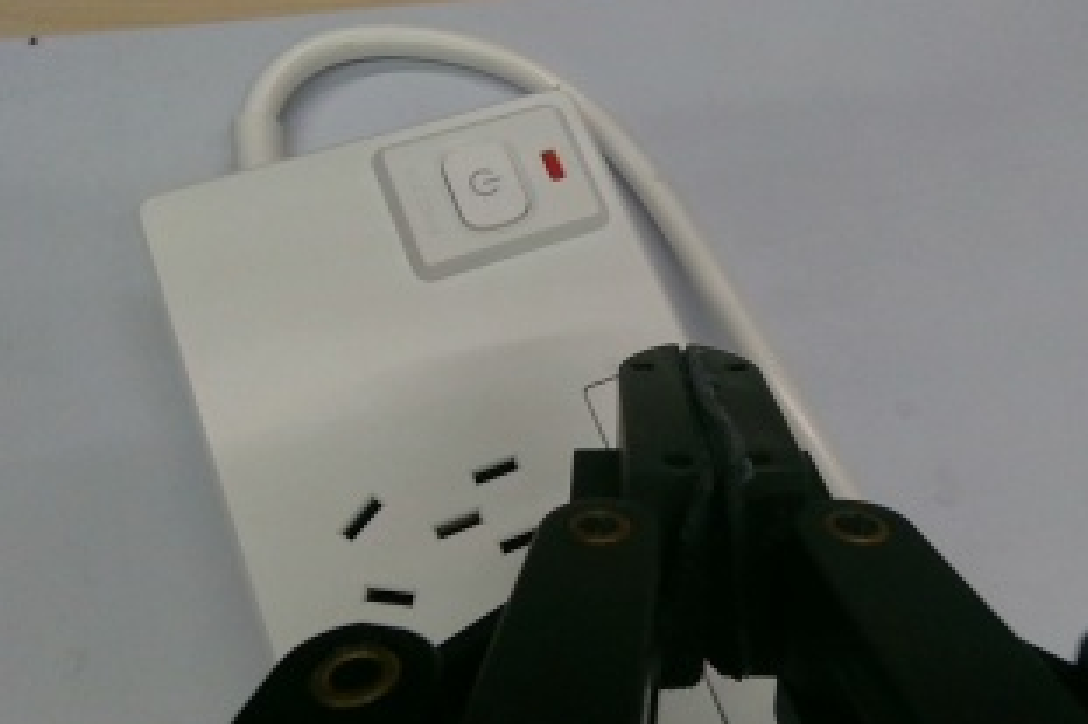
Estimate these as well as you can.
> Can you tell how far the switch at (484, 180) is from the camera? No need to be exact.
14 cm
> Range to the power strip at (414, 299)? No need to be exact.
14 cm
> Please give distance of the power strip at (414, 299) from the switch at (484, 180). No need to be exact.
3 cm
